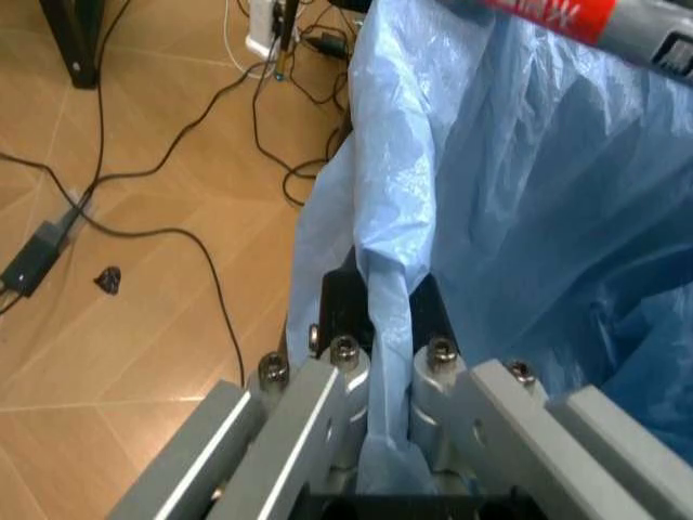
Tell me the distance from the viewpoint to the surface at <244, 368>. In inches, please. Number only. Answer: 32.0
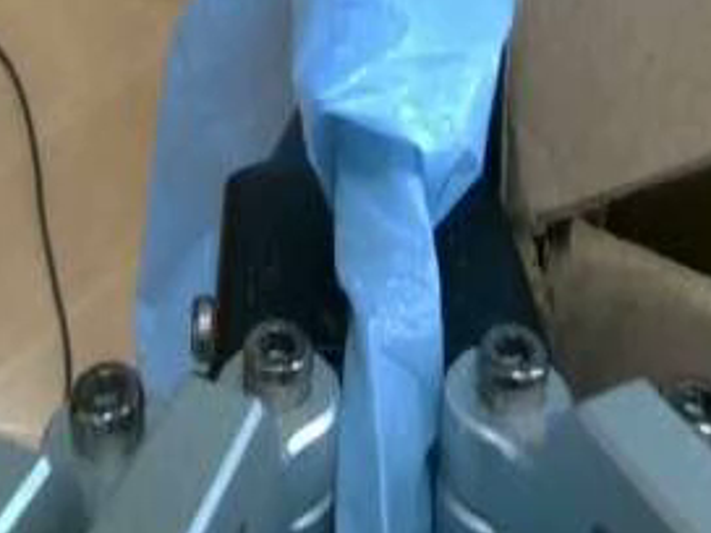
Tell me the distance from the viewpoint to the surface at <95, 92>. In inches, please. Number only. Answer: 36.1
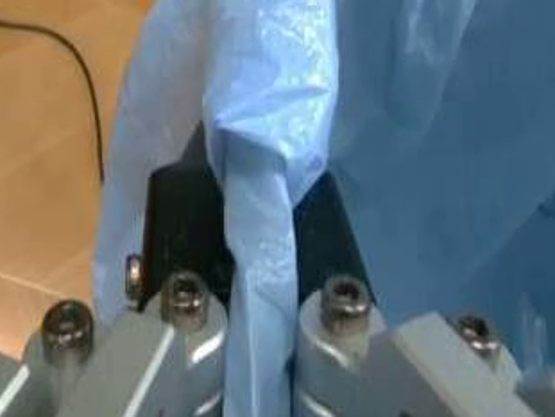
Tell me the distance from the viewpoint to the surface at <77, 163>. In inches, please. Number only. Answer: 33.3
